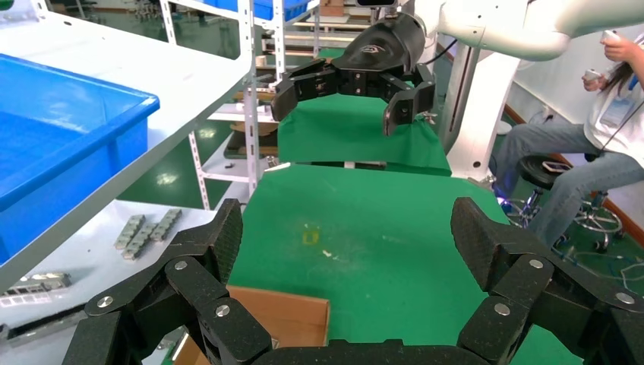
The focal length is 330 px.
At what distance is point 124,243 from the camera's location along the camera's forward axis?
786mm

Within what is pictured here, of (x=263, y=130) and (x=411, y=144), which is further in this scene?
(x=263, y=130)

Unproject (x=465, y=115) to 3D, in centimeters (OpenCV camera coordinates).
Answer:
(76.8, -38.5, 177.6)

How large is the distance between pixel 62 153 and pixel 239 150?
1.635 meters

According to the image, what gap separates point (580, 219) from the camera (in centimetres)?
197.3

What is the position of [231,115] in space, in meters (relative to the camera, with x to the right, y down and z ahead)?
(-0.421, -0.328, 1.520)

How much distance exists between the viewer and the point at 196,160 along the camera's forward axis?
1.686m

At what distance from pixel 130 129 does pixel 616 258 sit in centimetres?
251.9

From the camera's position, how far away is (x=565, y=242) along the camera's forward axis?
78.96 inches

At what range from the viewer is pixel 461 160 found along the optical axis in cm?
192.5

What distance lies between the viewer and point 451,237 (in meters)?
0.687

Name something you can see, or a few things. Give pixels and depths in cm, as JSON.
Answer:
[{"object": "seated person", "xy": [608, 145], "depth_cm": 159.3}]

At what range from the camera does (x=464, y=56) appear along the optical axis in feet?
5.517

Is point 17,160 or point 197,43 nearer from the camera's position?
point 17,160

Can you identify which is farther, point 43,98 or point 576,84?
point 576,84

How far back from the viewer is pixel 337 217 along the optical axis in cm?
73.2

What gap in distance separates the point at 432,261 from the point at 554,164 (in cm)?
152.8

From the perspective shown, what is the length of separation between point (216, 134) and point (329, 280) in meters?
2.514
